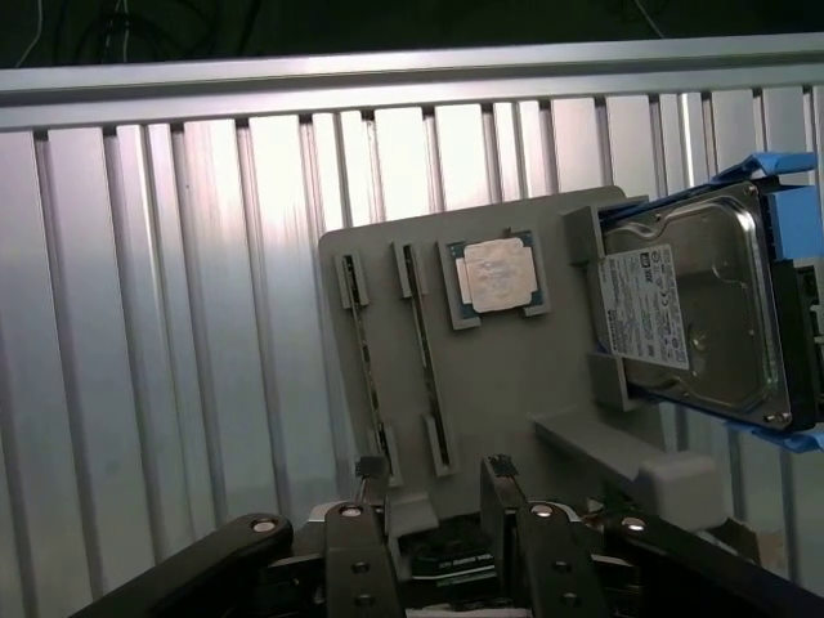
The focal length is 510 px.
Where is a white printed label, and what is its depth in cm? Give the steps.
Position in the image: (639, 290)
Edges: (633, 252), (650, 362)
Size in the image = √((650 − 633)² + (362 − 252)²) = 111 px
Physical size ≈ 6.1 cm
Depth = focal length × physical size / size in the image = 510 × 6.1 / 111 = 28.0 cm
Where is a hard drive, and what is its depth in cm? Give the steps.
Position in the image: (716, 341)
Edges: (687, 199), (718, 413)
Size in the image = √((718 − 687)² + (413 − 199)²) = 216 px
Physical size ≈ 9.9 cm
Depth = focal length × physical size / size in the image = 510 × 9.9 / 216 = 23.4 cm
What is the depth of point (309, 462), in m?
0.325
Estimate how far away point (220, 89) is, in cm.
31.8
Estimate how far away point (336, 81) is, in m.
0.326
